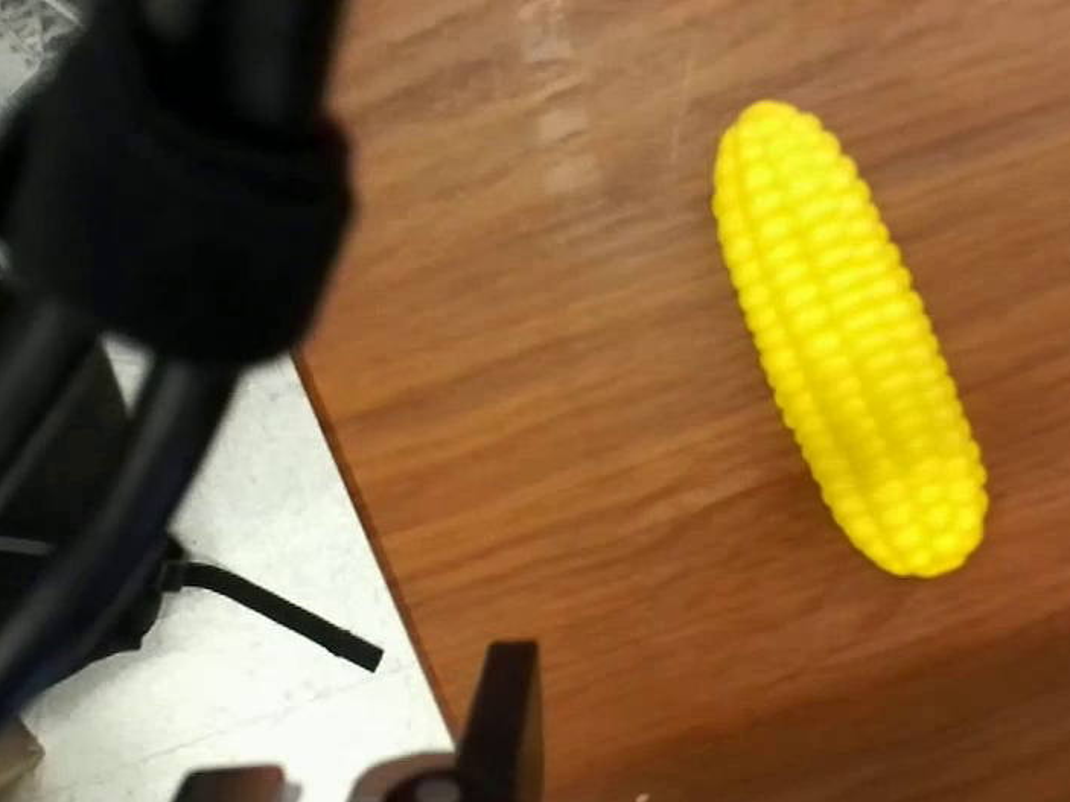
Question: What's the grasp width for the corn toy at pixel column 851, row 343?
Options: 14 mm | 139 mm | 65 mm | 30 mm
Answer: 30 mm

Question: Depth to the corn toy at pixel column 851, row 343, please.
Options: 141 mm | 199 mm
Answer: 199 mm

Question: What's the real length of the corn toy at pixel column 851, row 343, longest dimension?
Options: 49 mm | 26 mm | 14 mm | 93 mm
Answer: 93 mm

